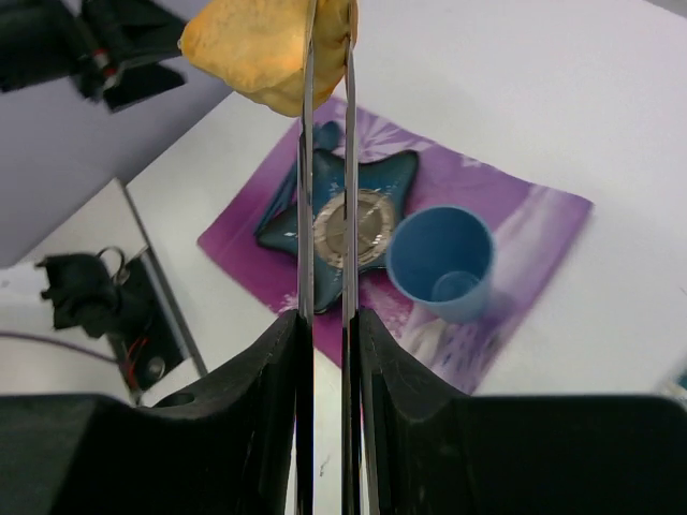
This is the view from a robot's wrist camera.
[request] I want to know how far the point at (602, 74) is from the camera.
[reply] 0.475 m
[request] I'd like to know the distance between the point at (467, 287) and the bread seen at (263, 44).
[reply] 0.319 m
[request] distance from camera to the point at (572, 98)?
[reply] 0.477 m
[request] Work out how far the point at (467, 287) is from the camera's viewpoint.
[reply] 0.447 m
[request] How much more depth does the point at (207, 92) have than the bread seen at (263, 44)?
[reply] 0.501 m
